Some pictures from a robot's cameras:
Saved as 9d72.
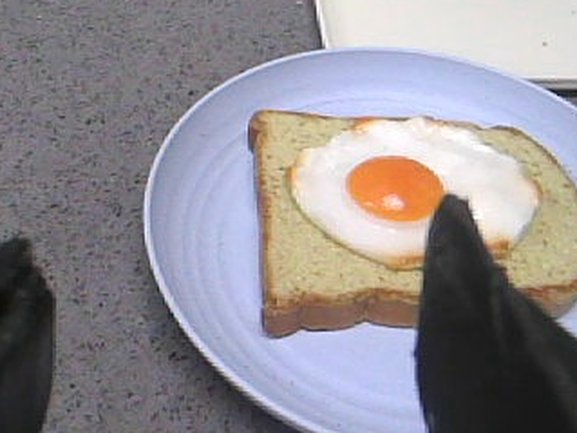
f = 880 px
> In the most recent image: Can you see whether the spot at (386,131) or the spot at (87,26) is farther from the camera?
spot at (87,26)
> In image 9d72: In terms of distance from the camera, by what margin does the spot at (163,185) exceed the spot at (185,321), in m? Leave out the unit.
0.054
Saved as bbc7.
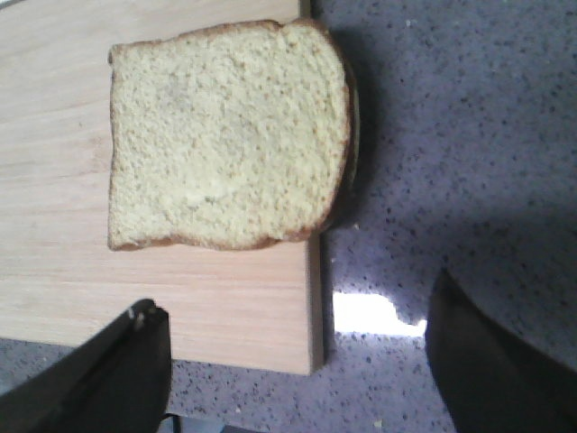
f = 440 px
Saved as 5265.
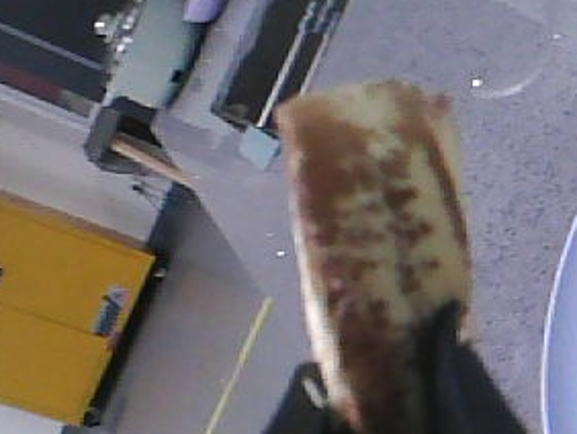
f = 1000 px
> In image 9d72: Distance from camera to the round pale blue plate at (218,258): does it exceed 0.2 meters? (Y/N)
Y
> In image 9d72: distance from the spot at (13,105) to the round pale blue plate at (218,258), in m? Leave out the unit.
0.151
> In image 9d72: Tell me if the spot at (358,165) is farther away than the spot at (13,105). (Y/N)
N
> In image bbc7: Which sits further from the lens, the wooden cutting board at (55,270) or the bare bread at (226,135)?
wooden cutting board
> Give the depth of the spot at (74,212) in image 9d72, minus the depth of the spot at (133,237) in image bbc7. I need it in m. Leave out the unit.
0.157
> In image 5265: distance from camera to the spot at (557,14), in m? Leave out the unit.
0.576
